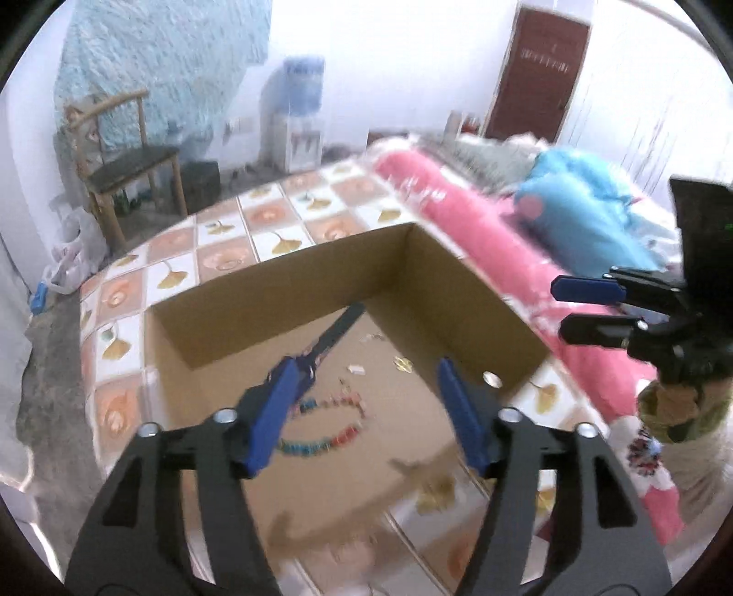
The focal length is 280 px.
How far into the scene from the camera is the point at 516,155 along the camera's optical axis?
775 millimetres

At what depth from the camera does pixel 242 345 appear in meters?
0.288

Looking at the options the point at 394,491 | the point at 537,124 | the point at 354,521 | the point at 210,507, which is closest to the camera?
the point at 210,507

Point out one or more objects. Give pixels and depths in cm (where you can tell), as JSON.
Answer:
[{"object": "water dispenser", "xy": [298, 115]}, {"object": "rolled pink quilt", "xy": [481, 239], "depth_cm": 48.8}, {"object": "multicoloured bead necklace", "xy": [321, 431]}, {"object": "wooden chair", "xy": [124, 165]}, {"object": "dark blue wristwatch", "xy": [337, 328], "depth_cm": 33.1}, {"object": "open cardboard box", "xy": [293, 257], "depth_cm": 25.5}]

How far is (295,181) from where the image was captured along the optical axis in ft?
1.840

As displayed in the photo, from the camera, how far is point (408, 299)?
37.8cm

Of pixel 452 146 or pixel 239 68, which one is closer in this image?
pixel 452 146

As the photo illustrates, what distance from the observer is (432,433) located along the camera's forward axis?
0.261 metres

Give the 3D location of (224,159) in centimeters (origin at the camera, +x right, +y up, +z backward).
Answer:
(-91.4, 83.6, -146.8)

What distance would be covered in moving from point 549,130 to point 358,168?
7.862 feet

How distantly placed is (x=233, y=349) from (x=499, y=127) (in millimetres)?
2973

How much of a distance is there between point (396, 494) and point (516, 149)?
109.0 centimetres

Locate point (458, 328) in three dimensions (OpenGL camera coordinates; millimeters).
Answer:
(105, -42, -315)

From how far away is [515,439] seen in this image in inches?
2.46

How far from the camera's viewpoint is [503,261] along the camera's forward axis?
45.8 cm

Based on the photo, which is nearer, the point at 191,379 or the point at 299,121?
the point at 191,379

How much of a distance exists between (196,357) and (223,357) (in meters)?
0.033

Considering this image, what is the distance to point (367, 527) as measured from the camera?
189 millimetres
